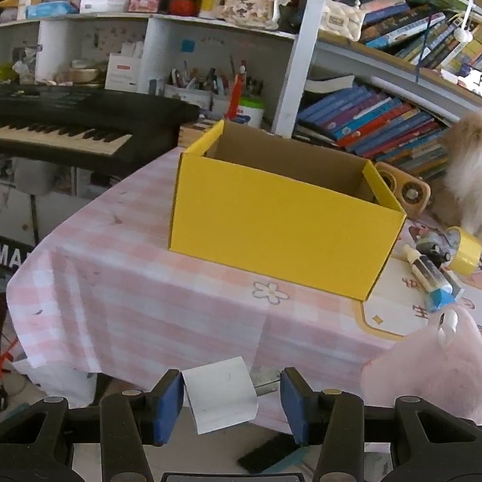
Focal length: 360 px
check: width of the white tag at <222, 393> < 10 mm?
no
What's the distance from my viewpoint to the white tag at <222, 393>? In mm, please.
135 mm
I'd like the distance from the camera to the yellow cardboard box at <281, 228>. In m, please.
0.361 m
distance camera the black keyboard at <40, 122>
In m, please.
0.686 m
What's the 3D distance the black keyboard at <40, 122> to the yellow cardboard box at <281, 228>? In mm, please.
684 mm
